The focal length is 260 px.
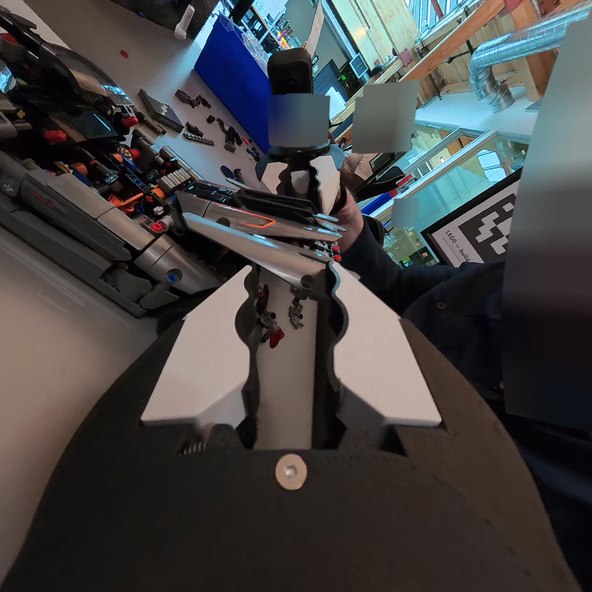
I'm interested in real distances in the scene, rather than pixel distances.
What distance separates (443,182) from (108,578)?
5131 mm

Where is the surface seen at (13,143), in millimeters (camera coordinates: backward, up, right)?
(-125, 76, -140)

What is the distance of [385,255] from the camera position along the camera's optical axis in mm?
492

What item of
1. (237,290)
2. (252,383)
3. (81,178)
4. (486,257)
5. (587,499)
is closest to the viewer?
(252,383)

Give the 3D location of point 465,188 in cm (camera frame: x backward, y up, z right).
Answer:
(-409.1, 168.2, 266.3)

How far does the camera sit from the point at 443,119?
4934 mm

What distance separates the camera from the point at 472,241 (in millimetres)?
777

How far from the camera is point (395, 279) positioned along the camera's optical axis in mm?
518

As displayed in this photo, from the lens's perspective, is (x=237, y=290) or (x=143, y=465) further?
(x=237, y=290)

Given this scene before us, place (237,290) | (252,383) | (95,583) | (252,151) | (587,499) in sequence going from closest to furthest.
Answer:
(95,583) → (252,383) → (237,290) → (587,499) → (252,151)

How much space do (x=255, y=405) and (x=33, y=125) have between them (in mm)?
209

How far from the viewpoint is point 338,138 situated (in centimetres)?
416.5

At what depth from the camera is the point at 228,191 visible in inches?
6.63

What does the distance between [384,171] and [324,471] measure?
2.122 meters

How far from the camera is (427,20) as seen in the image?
4787 mm

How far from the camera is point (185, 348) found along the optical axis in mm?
81

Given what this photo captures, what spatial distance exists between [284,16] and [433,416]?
620.9cm

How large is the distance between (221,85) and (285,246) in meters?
0.561

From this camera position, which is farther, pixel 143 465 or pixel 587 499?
pixel 587 499

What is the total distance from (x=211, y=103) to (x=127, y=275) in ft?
1.628

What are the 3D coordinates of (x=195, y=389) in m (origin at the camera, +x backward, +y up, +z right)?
(-0.069, -0.025, -0.027)

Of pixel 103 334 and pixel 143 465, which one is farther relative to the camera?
pixel 103 334

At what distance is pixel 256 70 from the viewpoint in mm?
490
